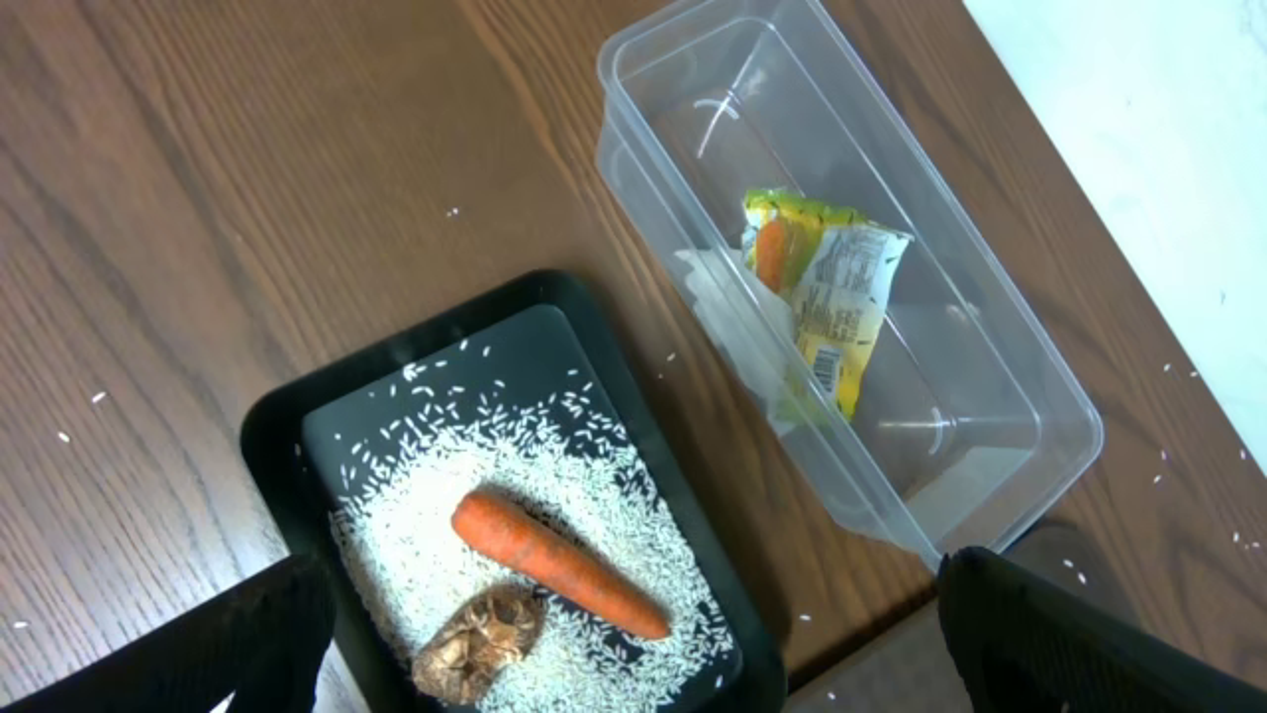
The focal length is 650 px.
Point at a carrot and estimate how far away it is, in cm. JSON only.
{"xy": [495, 525], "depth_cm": 33.2}
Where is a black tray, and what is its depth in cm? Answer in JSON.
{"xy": [297, 492], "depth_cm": 33.5}
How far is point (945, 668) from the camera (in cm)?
40.3
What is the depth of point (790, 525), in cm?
39.9
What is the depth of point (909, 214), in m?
0.370
